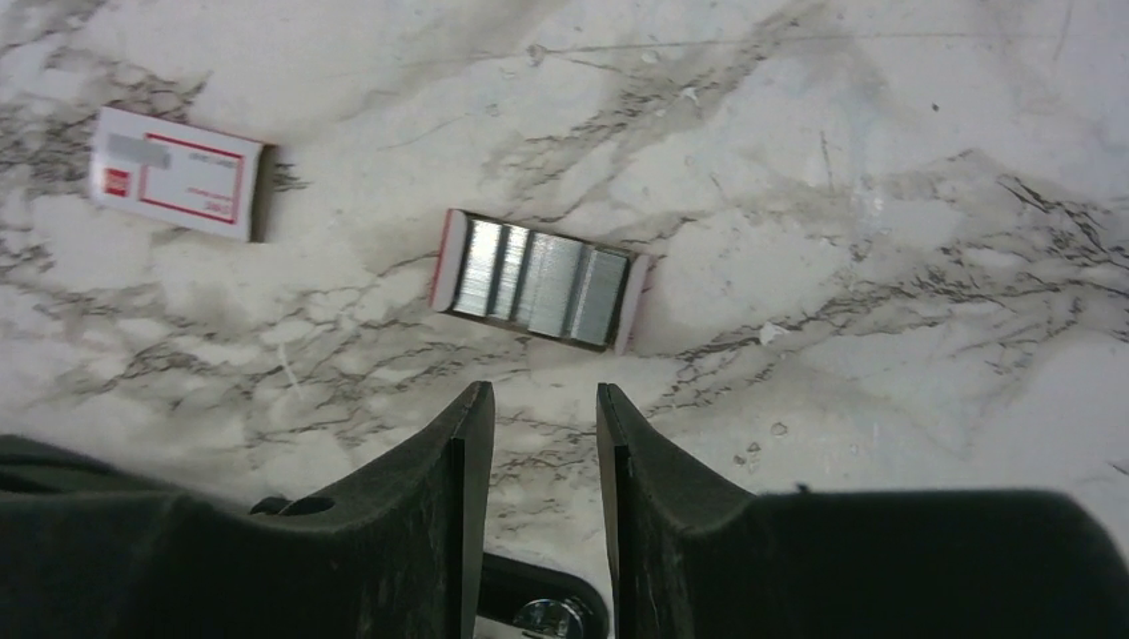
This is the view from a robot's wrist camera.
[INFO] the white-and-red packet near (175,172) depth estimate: 222 mm
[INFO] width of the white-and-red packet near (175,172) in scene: 38 mm
